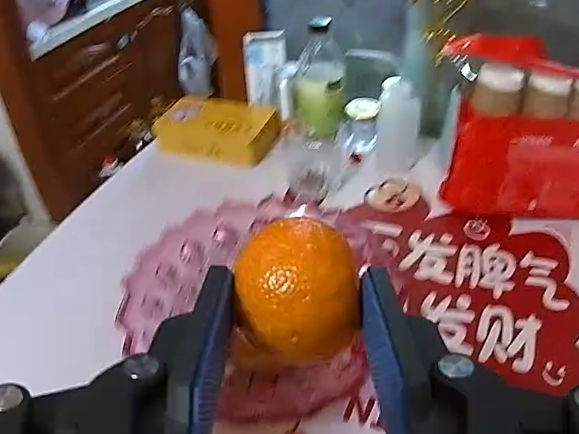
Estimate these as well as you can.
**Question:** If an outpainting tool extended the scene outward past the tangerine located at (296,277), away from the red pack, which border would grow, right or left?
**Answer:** Left

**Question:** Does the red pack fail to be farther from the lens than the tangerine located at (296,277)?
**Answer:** No

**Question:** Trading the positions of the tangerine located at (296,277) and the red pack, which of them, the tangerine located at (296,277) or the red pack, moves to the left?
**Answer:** The red pack

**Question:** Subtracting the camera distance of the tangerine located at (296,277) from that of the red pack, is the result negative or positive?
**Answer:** Positive

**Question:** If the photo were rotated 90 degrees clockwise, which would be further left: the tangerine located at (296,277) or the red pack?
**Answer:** The tangerine

